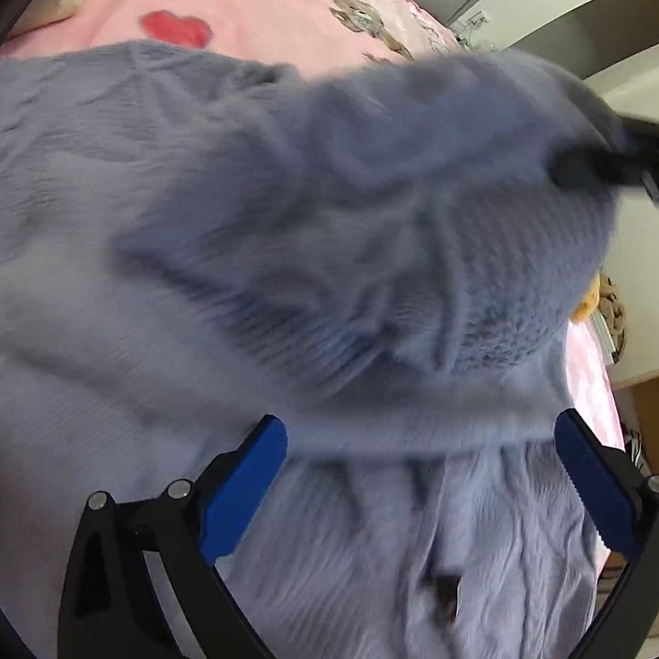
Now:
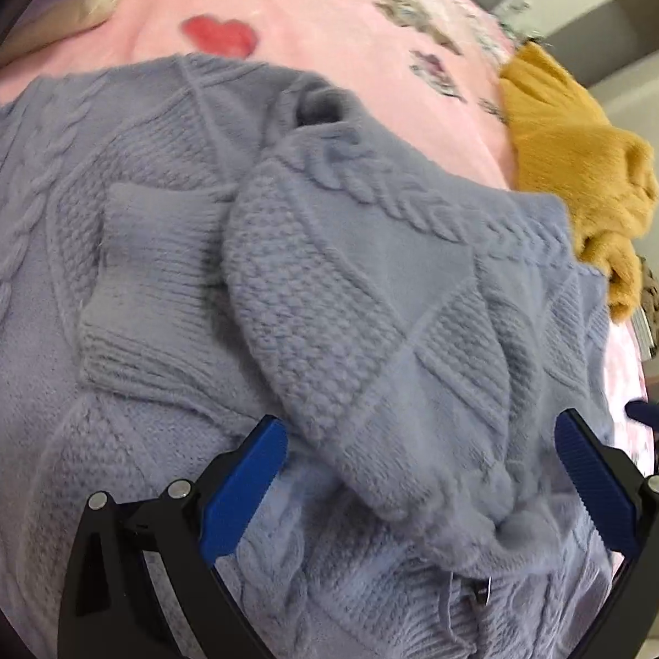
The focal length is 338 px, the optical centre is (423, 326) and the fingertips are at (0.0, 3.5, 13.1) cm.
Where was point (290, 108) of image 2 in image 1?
[232, 93]
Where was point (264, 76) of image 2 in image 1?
[209, 64]
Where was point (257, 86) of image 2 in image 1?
[201, 72]
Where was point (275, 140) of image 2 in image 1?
[213, 120]
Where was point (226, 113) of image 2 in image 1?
[169, 96]
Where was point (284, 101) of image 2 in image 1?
[227, 86]
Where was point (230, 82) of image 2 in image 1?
[176, 68]
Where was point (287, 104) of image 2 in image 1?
[230, 89]
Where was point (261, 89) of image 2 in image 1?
[205, 76]
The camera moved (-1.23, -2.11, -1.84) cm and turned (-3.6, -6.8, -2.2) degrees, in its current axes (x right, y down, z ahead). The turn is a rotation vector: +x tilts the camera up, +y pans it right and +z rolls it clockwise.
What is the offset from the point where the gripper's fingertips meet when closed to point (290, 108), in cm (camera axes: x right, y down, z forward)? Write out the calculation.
Match in image 1: (232, 93)
Lens distortion: too large to triangulate
Depth by eye: about 16.0 cm
Right of the camera: about -8.0 cm
Down from the camera: about -13.2 cm
From the fingertips = (right, down, depth) - fingertips = (-8.0, -13.2, 16.0) - (0.0, 3.5, 13.1) = (-8.0, -16.7, 2.9) cm
If I closed now, would that point be between the fingertips? no
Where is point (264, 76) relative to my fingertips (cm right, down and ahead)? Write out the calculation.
Match in image 1: (209, 64)
Lens distortion: too large to triangulate
Depth by eye: about 15.0 cm
Right of the camera: about -10.0 cm
Down from the camera: about -15.7 cm
From the fingertips = (right, down, depth) - fingertips = (-10.0, -15.7, 15.0) - (0.0, 3.5, 13.1) = (-10.0, -19.2, 1.9) cm
If I closed now, would that point be between the fingertips? no
